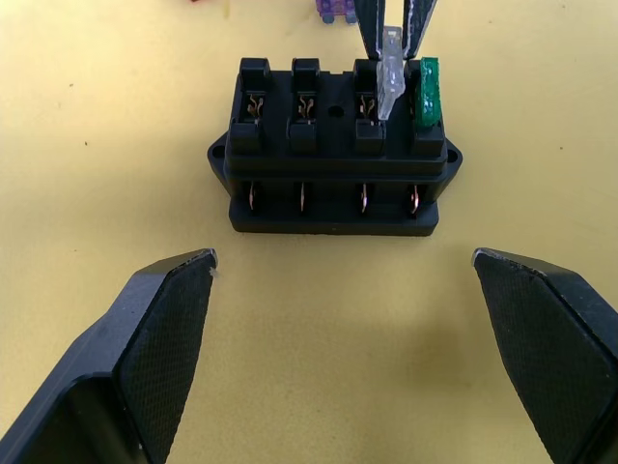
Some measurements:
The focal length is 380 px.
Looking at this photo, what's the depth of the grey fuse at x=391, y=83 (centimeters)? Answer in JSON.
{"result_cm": 8.9}
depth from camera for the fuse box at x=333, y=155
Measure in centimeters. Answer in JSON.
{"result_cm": 10.0}
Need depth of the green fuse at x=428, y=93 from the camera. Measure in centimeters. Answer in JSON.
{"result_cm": 9.5}
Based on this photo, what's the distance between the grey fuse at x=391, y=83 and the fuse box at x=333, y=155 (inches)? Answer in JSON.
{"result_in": 0.9}
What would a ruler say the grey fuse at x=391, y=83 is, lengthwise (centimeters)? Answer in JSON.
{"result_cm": 2.0}
